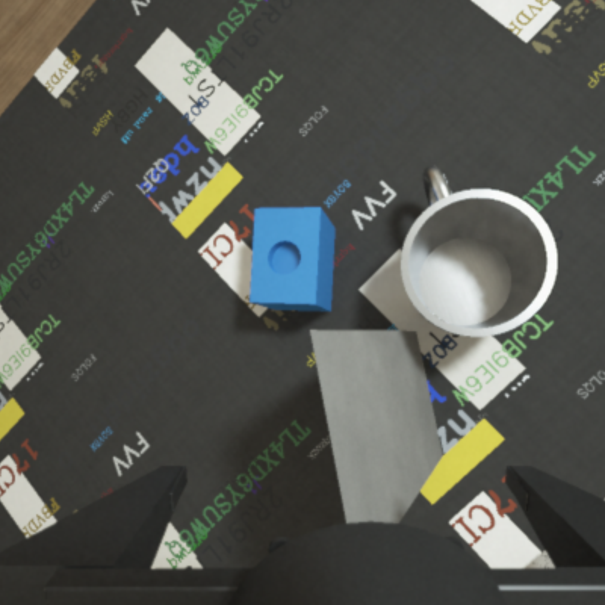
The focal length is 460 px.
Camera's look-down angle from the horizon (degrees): 74
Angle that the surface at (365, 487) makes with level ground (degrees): 78
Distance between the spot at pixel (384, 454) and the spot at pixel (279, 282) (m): 0.15
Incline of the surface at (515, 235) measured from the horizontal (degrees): 85
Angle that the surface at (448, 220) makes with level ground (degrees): 86
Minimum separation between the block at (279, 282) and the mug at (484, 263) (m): 0.06
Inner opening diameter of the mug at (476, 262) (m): 0.08
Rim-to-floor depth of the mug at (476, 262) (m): 0.07
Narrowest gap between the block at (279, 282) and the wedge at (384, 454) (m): 0.04
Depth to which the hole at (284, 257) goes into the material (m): 0.01
